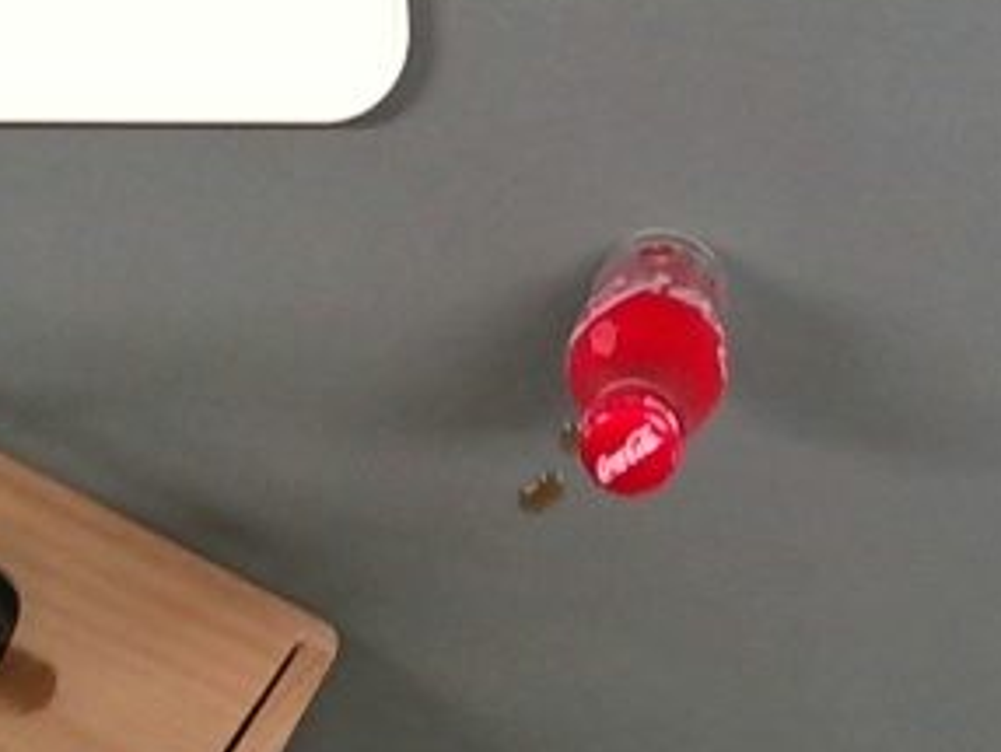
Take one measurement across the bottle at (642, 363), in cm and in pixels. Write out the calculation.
Real size ≈ 5.0 cm
Endpoints: (568, 363), (726, 363)
Size in pixels = 726 − 568 = 158 px
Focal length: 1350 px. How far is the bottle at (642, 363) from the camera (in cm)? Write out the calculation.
Depth = focal length × real size / size in pixels = 1350 × 5.0 / 158 = 42.7 cm
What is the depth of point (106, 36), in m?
0.521
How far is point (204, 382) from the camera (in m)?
0.560
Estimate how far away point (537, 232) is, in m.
0.538
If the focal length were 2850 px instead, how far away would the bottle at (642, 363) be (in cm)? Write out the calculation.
Depth = focal length × real size / size in pixels = 2850 × 5.0 / 158 = 90.2 cm
